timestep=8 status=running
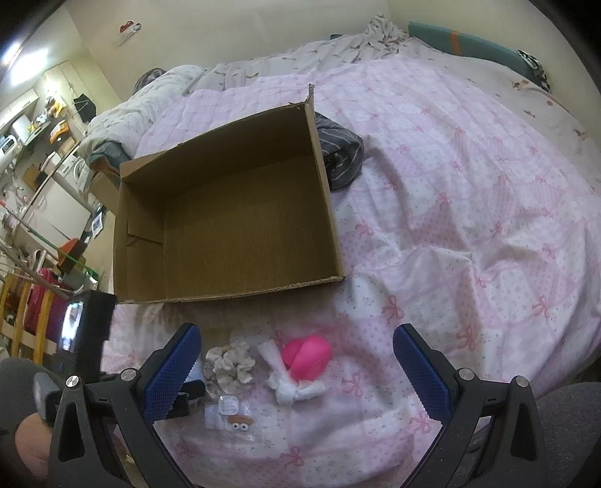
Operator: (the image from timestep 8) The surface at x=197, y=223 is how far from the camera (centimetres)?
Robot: 32.2 cm
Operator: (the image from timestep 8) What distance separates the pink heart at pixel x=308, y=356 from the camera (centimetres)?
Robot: 18.6 cm
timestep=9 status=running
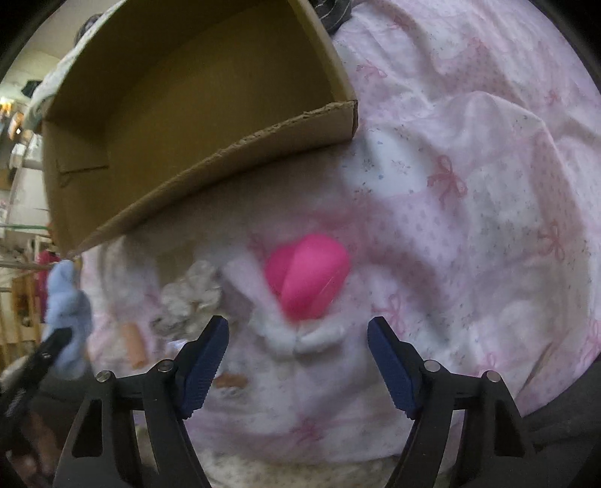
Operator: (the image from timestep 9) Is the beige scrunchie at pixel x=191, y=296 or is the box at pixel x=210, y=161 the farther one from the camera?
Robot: the beige scrunchie
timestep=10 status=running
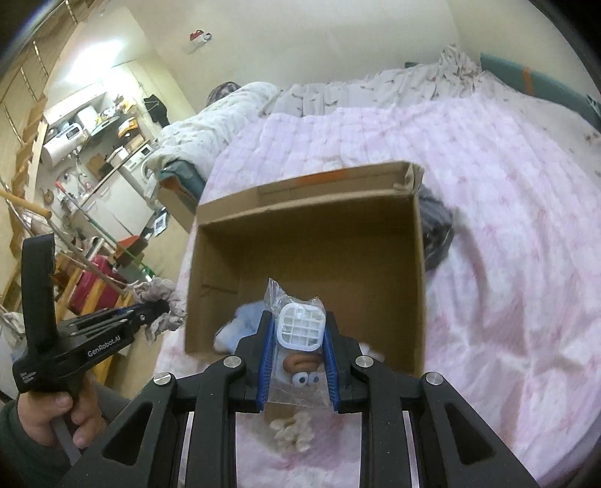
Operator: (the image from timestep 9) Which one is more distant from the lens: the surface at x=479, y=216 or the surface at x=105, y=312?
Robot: the surface at x=105, y=312
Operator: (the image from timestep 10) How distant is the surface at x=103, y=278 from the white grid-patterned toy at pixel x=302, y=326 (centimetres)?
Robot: 163.1 cm
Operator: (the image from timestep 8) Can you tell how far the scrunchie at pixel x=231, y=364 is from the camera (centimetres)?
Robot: 20.4 cm
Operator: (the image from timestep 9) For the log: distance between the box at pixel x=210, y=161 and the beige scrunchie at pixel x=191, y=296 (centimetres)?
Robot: 9.0 cm
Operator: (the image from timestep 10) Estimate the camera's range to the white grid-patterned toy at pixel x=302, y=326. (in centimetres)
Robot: 10.4 cm
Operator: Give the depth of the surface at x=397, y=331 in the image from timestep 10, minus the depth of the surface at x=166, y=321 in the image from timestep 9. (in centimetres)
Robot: 9.3 cm
